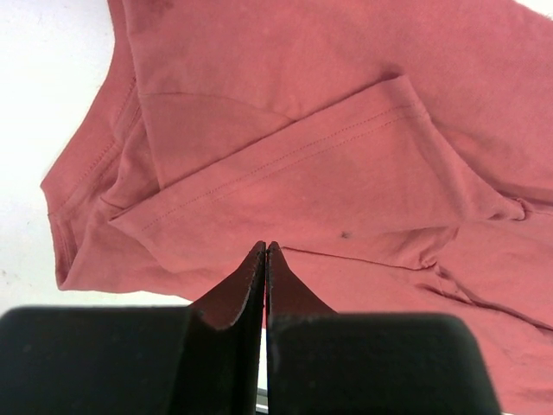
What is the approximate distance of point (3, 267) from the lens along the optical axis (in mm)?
250

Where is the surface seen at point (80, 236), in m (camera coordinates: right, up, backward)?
(-0.135, -0.018, -0.224)

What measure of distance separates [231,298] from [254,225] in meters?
0.111

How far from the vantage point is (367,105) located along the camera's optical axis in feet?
0.550

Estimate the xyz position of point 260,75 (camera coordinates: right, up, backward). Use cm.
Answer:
(-1.1, 6.6, -16.6)

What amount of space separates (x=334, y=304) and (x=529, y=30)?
19.0 cm

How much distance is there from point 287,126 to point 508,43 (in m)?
0.110

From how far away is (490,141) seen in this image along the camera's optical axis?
17.3 cm

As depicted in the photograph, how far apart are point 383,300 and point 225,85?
0.571 ft

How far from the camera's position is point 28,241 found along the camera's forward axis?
237mm

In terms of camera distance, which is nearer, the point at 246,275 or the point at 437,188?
the point at 246,275

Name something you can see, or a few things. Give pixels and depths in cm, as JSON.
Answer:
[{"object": "sleeve", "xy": [285, 163], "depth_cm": 18.4}]

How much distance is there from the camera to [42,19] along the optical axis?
16.7 centimetres

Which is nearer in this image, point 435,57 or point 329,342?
point 329,342

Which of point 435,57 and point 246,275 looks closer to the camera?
point 246,275

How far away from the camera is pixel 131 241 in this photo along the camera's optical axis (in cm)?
20.5

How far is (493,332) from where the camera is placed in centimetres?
24.3

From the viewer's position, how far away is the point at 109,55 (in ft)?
0.568
